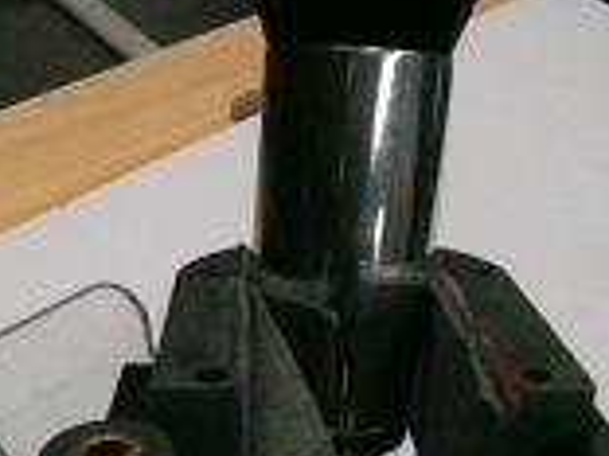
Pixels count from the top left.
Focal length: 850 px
<question>depth from camera for pixel (x=25, y=134)</question>
<answer>About 44.0 cm</answer>
<question>Which is closer to the camera if you compare pixel (x=306, y=56) and pixel (x=486, y=189)?</question>
<answer>Pixel (x=306, y=56)</answer>
<question>nearer the camera? pixel (x=111, y=40) or pixel (x=1, y=360)</question>
<answer>Pixel (x=1, y=360)</answer>
<question>Which is the closer of the two, pixel (x=466, y=150) or pixel (x=290, y=302)?</question>
<answer>Pixel (x=290, y=302)</answer>
